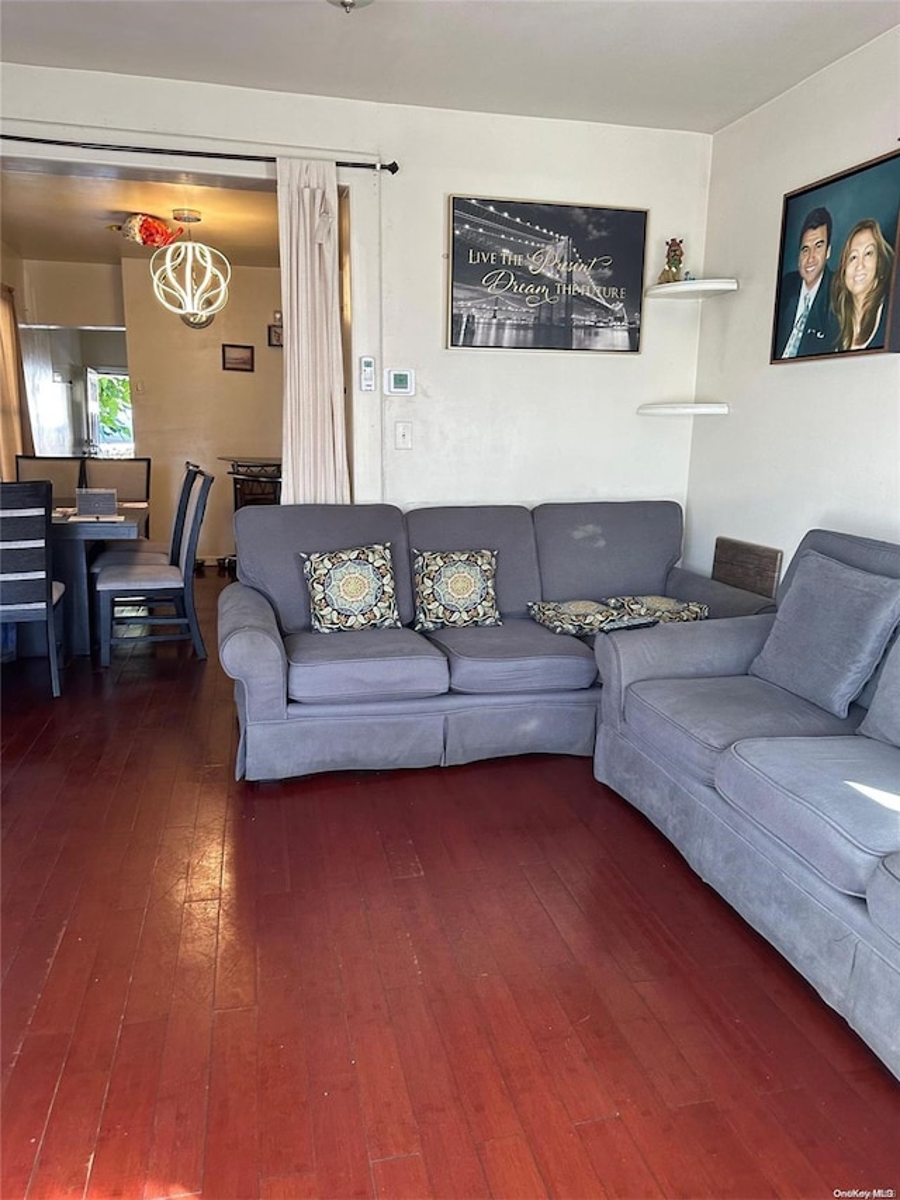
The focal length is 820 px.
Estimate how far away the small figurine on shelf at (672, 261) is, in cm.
370.1
